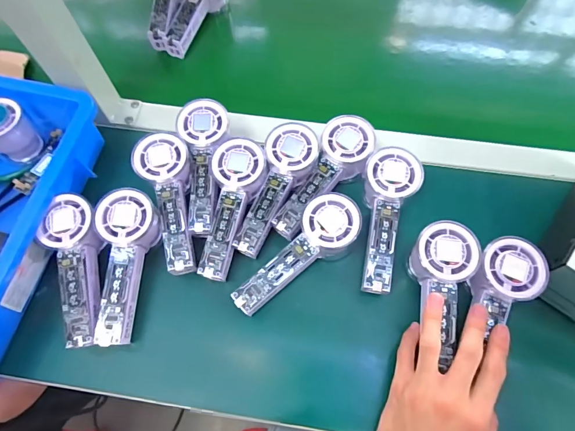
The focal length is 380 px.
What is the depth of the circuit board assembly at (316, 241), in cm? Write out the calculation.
Opposite edges: (350, 198), (249, 316)
Actual size ≈ 15.4 cm
Apparent size = √((350 − 249)² + (316 − 198)²) = 155 px
Depth = focal length × actual size ÷ apparent size = 380 × 15.4 ÷ 155 = 37.8 cm
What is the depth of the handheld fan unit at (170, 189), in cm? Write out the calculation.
Opposite edges: (155, 133), (183, 274)
Actual size ≈ 15.2 cm
Apparent size = √((183 − 155)² + (274 − 133)²) = 144 px
Depth = focal length × actual size ÷ apparent size = 380 × 15.2 ÷ 144 = 40.1 cm
